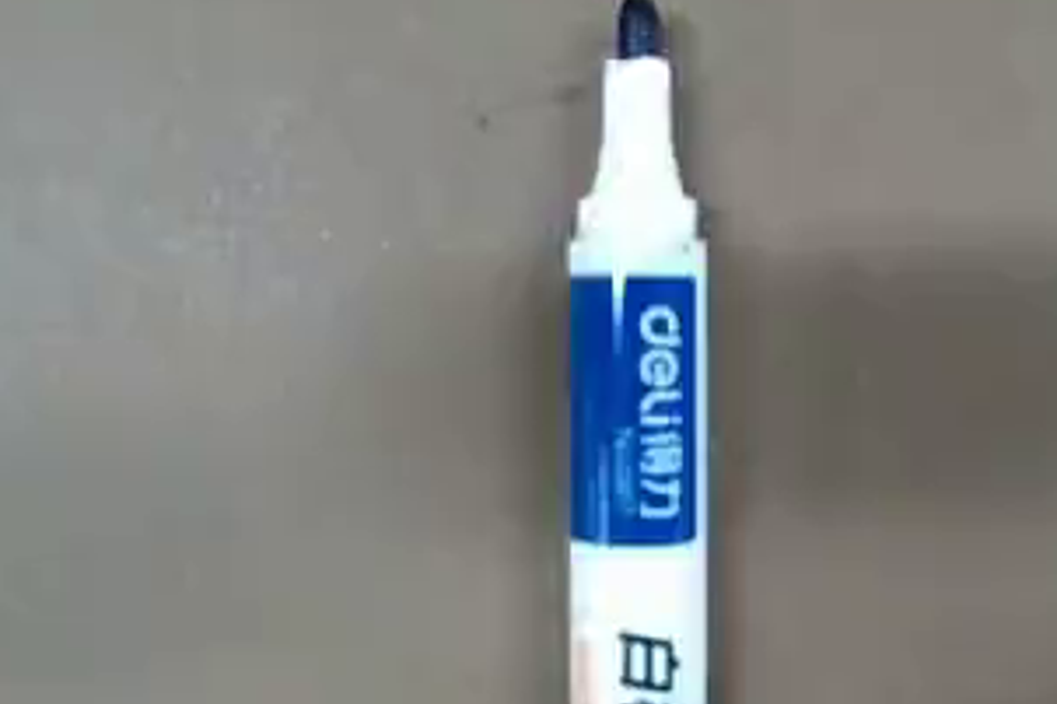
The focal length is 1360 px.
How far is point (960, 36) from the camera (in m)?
0.153
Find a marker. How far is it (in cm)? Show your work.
Location: (635, 246)
Endpoints: (572, 600), (705, 600)
Span in pixels = 705 - 572 = 133 px
Real span ~ 1.4 cm
Depth = focal length * real span / span in pixels = 1360 * 1.4 / 133 = 14.3 cm
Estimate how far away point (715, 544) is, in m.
0.154
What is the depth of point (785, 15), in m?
0.152
